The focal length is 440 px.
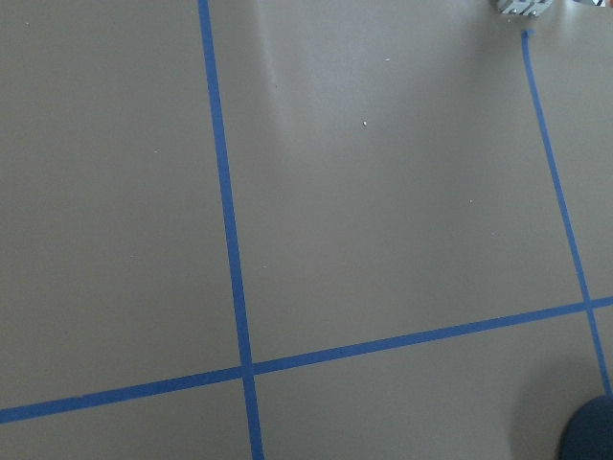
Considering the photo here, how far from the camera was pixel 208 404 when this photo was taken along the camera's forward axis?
1.234 feet

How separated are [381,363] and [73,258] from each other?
0.29 metres

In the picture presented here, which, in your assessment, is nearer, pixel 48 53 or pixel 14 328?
pixel 14 328

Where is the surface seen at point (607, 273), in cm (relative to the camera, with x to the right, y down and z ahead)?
(36.2, 5.0, 53.2)

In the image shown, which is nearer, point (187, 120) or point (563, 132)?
point (187, 120)

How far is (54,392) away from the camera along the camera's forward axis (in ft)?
1.13

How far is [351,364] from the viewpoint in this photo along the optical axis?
1.376 ft

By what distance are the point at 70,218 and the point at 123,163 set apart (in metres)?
0.06

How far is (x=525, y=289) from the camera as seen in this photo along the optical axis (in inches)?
19.40

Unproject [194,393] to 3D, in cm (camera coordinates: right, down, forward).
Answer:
(-9.4, 13.6, 37.5)

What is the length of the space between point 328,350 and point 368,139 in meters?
0.22

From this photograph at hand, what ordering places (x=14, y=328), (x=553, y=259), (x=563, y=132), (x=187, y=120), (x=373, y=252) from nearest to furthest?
1. (x=14, y=328)
2. (x=187, y=120)
3. (x=373, y=252)
4. (x=553, y=259)
5. (x=563, y=132)

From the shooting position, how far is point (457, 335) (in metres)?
0.46

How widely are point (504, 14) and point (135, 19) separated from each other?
44.0 centimetres

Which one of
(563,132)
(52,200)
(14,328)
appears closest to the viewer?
(14,328)

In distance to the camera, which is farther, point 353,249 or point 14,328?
point 353,249

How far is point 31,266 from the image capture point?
356 mm

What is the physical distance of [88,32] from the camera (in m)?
0.40

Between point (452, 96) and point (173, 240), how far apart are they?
13.78 inches

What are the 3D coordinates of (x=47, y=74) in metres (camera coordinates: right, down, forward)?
(-0.226, -0.138, 0.387)

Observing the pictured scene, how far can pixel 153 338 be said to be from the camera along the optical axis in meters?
0.37

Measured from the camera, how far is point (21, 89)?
0.38 meters

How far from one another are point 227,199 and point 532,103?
39.6cm
